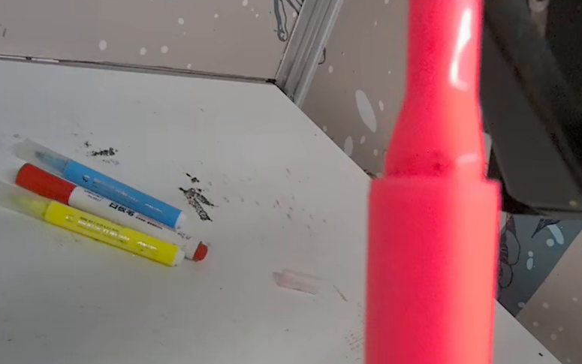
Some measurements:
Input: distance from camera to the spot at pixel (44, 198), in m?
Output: 0.436
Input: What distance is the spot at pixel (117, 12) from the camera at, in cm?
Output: 68.6
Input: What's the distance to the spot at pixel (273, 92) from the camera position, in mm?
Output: 814
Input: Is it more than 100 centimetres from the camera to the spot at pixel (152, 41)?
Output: No
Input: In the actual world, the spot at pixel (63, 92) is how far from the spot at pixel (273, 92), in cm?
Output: 30.5
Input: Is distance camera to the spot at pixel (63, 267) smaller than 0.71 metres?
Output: Yes
